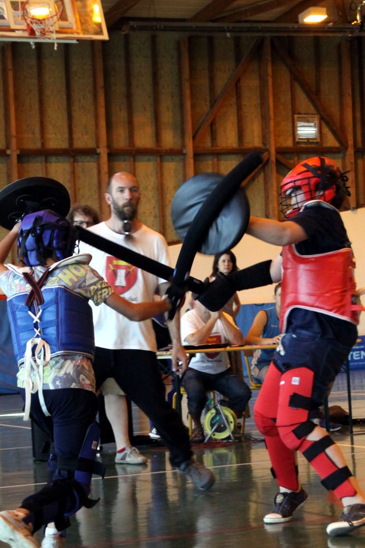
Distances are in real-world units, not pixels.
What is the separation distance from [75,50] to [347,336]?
1659cm

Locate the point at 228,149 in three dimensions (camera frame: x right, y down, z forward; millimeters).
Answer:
(1128, -3041, 20025)

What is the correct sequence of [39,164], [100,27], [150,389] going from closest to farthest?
[150,389] < [100,27] < [39,164]

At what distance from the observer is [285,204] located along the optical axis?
4136mm

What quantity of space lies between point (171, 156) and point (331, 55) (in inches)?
202

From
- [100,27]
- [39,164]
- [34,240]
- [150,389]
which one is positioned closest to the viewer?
[34,240]

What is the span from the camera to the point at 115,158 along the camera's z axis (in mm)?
19416

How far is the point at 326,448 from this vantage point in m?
3.83

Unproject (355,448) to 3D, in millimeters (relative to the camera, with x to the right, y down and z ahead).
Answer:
(1446, 1458, 6867)

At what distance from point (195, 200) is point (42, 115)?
16.3 metres

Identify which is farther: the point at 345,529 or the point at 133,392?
the point at 133,392

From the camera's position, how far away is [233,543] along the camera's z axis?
3.80 m

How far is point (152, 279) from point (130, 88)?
47.6 feet

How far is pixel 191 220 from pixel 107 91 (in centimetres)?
1670

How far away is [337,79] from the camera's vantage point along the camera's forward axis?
69.3 ft

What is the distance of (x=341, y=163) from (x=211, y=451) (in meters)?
15.0

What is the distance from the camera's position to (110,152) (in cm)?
1935

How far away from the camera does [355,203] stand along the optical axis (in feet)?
67.3

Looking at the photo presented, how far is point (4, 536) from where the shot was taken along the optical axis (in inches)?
119

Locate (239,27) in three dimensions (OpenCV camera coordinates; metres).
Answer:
(1.35, -5.88, 19.52)

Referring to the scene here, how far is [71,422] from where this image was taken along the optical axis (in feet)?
11.5

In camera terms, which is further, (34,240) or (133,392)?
(133,392)

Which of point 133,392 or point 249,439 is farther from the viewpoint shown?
point 249,439
